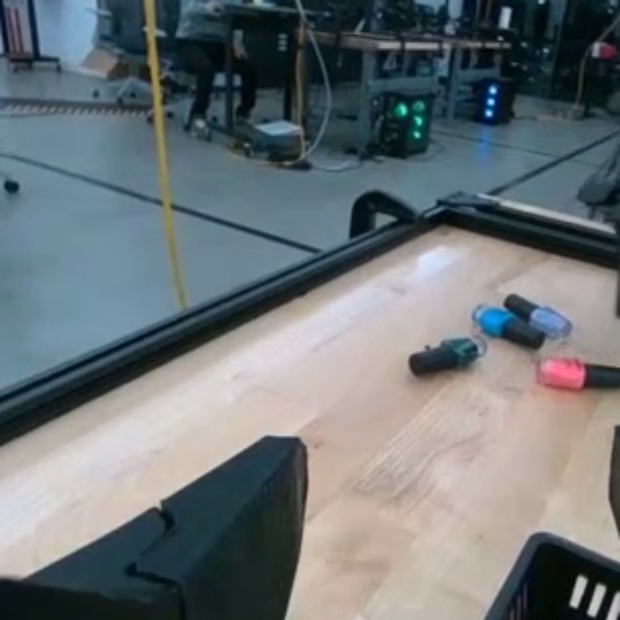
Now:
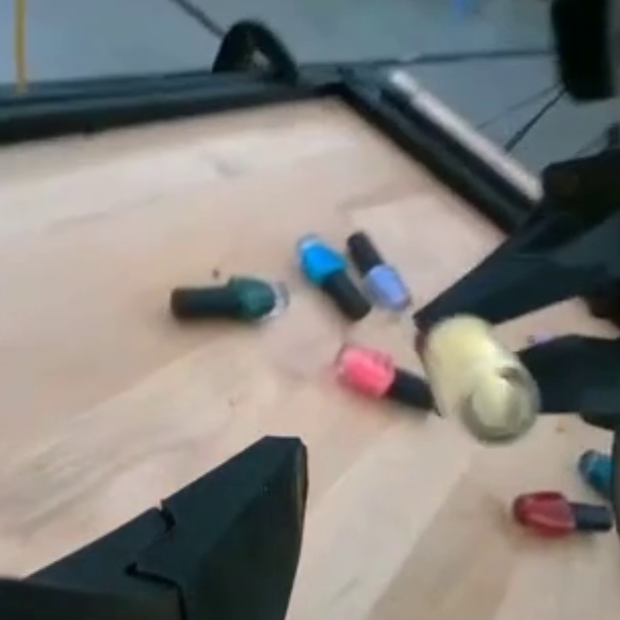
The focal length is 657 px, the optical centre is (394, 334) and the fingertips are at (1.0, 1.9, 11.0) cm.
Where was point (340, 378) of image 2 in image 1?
[546, 383]
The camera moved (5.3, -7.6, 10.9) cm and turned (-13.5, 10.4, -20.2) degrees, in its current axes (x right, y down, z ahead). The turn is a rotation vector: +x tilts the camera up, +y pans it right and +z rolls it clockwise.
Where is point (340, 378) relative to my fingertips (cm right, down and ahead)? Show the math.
In image 1: (546, 383)
Lens distortion: small
Corrected for the turn = (546, 383) rotated by (13.5, -10.4, 20.2) degrees = (428, 259)
Parallax in y = 259 - 378 = -119 px
Pixels from centre = 259 - 334 = -75 px
Depth = (focal length · move down - pixels from centre · move ahead) / parallax = (657 · (-7.6) - (-75) · 10.9) / (-119) = (-4993.2 - (-817.5)) / (-119) = -4175.7 / (-119) = 35.1 cm
Right of the camera = (x - centre x) · depth / focal length = (340 - 394) · 35.1 / 657 = -2.9 cm
Down from the camera = (y - centre y) · depth / focal length = (378 - 334) · 35.1 / 657 = 2.4 cm
From the fingertips = (right, down, depth) - fingertips = (-2.9, 2.4, 35.1) - (1.0, 1.9, 11.0) = (-3.9, 0.5, 24.1) cm
Is that point where the fingertips would close? no
